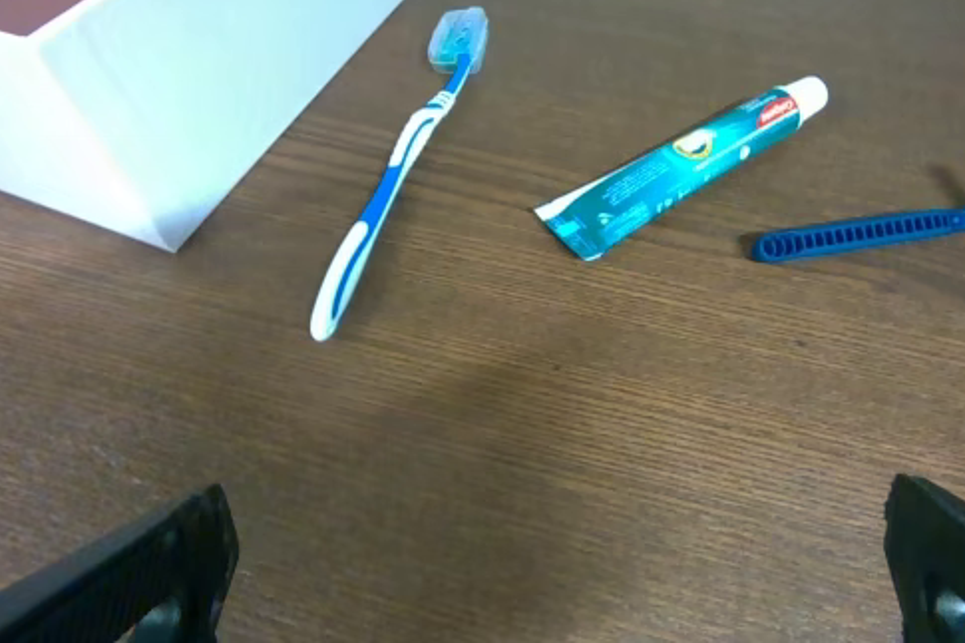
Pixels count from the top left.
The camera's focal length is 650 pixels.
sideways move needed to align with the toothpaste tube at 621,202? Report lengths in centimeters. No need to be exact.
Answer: right by 3
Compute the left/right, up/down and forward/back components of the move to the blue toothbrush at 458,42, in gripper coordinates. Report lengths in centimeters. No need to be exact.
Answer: left by 4 / up by 5 / forward by 26
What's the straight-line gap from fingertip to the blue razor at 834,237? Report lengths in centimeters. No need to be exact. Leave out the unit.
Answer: 21
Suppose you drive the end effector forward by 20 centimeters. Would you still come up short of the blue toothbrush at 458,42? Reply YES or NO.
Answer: YES
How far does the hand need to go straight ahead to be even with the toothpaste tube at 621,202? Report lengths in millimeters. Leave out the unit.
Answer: 174
